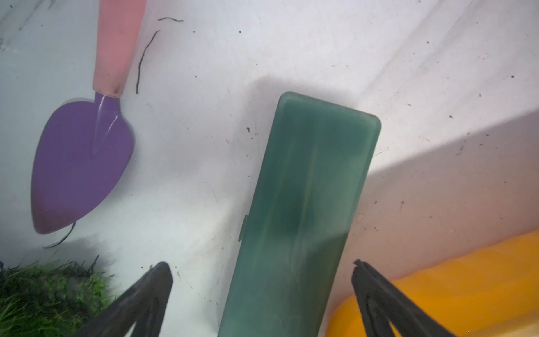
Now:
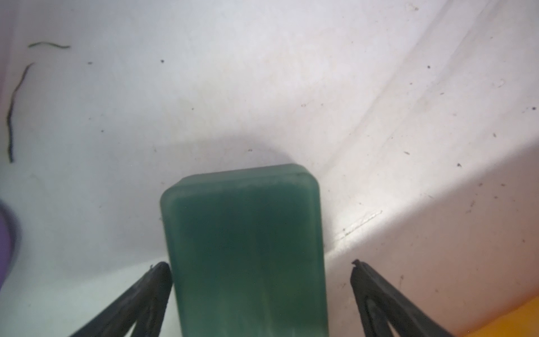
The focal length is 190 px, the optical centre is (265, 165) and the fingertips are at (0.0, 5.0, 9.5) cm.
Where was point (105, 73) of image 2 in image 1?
[202, 38]
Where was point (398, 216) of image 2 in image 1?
[401, 153]
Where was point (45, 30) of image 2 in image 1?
[169, 10]
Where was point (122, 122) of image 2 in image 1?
[209, 71]
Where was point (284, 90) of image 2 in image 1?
[320, 55]
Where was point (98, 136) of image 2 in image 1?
[193, 79]
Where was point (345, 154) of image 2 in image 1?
[362, 103]
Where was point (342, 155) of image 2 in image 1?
[360, 103]
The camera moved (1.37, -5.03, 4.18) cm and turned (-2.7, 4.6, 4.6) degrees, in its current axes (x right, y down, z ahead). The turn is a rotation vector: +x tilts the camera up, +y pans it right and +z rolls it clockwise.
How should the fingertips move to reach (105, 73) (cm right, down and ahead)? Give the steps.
Match in image 1: (202, 38)
Lens distortion: small
Corrected for the turn = (202, 38) rotated by (2.7, -4.6, -4.6) degrees = (171, 27)
Shift in x = 171 - 105 = 66 px
Pixels from centre = 171 - 265 = -94 px
Depth = (focal length · move right - pixels from centre · move ahead) / shift = (190 · 1.37 - (-94) · 4.18) / 66 = (260.3 - (-392.92)) / 66 = 653.22 / 66 = 9.9 cm
Right of the camera ≈ -8.4 cm
Down from the camera ≈ -4.5 cm
Offset = (right, down, depth) - fingertips = (-8.4, -4.5, 9.9) - (0.0, 5.0, 9.5) = (-8.4, -9.5, 0.4) cm
If I closed now, would that point be between the fingertips? no
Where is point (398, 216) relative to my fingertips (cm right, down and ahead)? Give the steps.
Match in image 1: (401, 153)
Lens distortion: small
Corrected for the turn = (401, 153) rotated by (2.7, -4.6, -4.6) degrees = (378, 135)
Shift in y = 135 - 216 = -81 px
Pixels from centre = 135 - 165 = -30 px
Depth = (focal length · move down - pixels from centre · move ahead) / shift = (190 · (-5.03) - (-30) · 4.18) / (-81) = (-955.7 - (-125.4)) / (-81) = -830.3 / (-81) = 10.3 cm
Right of the camera ≈ 7.2 cm
Down from the camera ≈ 2.6 cm
Offset = (right, down, depth) - fingertips = (7.2, 2.6, 10.3) - (0.0, 5.0, 9.5) = (7.2, -2.4, 0.8) cm
If I closed now, would that point be between the fingertips? no
